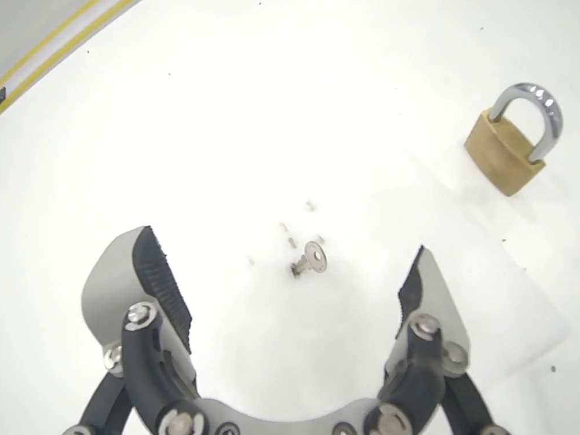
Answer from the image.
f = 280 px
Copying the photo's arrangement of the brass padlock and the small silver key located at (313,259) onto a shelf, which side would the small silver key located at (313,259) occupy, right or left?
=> left
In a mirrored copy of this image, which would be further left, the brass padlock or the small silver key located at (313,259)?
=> the brass padlock
